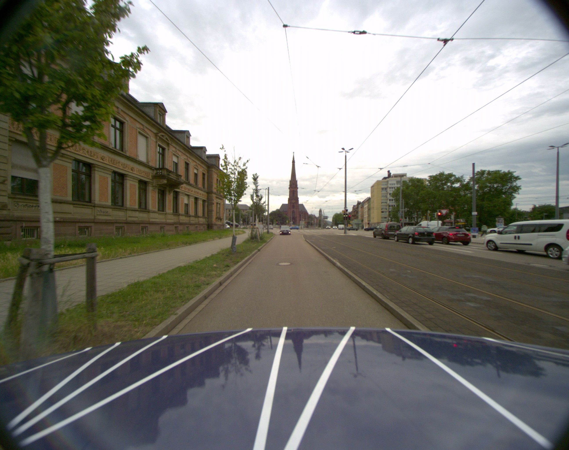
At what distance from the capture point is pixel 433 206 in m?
77.8

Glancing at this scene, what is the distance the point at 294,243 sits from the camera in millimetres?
17546

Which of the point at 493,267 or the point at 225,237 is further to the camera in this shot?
the point at 225,237

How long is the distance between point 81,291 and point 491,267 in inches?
438

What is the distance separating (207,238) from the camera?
18.2 metres

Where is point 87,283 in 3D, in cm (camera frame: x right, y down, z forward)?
(-246, 69, 247)

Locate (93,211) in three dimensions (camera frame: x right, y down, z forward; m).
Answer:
(-12.73, -1.02, 13.25)

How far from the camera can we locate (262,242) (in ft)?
54.9

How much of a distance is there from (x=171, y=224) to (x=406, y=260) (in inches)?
873

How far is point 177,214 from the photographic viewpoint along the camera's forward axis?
909 inches

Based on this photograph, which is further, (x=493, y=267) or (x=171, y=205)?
(x=171, y=205)

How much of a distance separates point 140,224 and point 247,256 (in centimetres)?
1294

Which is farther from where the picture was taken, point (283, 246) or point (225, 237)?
point (225, 237)

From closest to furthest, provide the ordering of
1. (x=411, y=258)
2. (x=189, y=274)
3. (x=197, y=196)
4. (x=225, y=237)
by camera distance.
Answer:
(x=189, y=274)
(x=411, y=258)
(x=225, y=237)
(x=197, y=196)

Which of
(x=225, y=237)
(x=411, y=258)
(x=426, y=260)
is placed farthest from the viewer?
(x=225, y=237)

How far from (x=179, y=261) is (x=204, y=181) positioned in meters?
25.6

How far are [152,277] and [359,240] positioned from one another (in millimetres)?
17896

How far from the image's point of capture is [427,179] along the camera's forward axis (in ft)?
240

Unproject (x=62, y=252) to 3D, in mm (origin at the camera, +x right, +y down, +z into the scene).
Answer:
(-9119, 1012, 8175)

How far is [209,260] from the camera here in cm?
876

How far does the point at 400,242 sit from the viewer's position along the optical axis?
692 inches

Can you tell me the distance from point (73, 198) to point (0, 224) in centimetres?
484

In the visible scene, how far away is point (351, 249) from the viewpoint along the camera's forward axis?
12.5 metres
